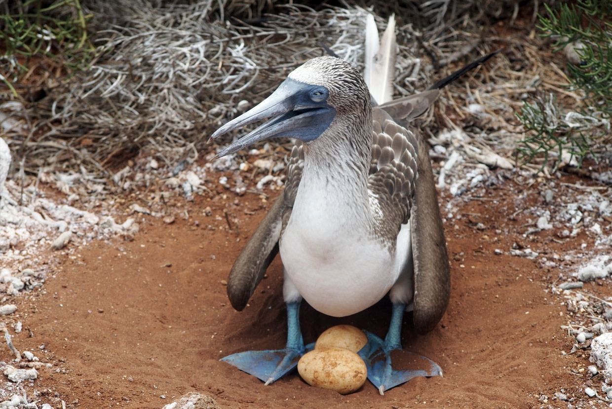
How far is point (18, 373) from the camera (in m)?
3.662
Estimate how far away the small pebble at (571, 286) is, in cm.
451.6
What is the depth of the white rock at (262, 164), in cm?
583.2
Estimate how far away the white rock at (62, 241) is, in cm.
491.8
